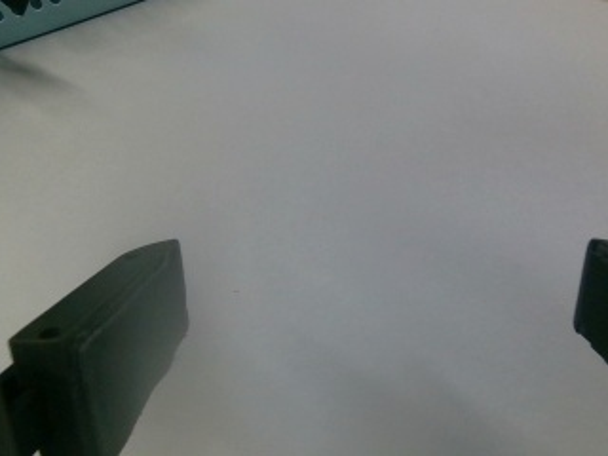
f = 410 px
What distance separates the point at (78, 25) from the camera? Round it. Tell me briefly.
Roughly 15 inches.
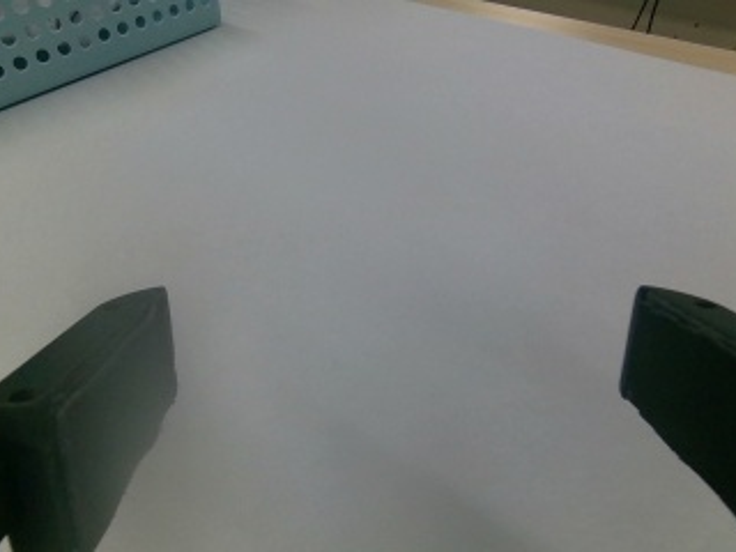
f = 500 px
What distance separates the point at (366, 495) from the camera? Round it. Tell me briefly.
Roughly 6 inches.
